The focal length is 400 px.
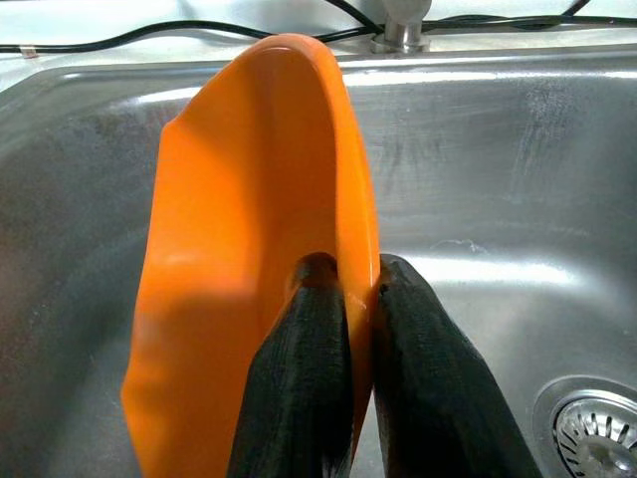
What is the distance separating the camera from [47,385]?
0.710 feet

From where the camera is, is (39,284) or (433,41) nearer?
(39,284)

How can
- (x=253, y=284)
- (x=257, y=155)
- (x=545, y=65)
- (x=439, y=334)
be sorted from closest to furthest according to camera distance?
(x=439, y=334), (x=257, y=155), (x=253, y=284), (x=545, y=65)

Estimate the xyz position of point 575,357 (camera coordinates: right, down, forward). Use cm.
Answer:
(20.7, 10.2, 32.0)

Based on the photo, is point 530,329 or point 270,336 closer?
point 270,336

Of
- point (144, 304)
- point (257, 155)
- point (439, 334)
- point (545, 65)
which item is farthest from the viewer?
point (545, 65)

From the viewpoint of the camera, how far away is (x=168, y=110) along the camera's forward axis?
0.853ft

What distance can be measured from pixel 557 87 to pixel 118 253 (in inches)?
13.01

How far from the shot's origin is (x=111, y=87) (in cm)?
26.1

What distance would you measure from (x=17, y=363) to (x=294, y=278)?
20.1 cm

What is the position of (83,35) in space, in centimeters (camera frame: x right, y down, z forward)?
(-19.8, -16.3, 32.5)

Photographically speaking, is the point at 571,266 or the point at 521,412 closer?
the point at 521,412

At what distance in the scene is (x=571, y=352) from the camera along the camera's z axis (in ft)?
1.06

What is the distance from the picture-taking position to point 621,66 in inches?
11.09

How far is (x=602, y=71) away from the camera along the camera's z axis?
27.9cm

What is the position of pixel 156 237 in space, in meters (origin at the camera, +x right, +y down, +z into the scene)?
(-0.099, 0.003, 0.237)

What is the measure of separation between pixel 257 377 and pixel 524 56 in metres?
0.32

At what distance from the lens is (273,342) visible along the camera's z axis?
0.216ft

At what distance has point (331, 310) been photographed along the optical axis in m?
0.07

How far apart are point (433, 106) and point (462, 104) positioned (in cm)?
2.1

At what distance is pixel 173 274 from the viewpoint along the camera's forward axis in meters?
0.23

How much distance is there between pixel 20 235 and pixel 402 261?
0.21 m

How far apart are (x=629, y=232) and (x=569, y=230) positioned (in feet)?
0.14
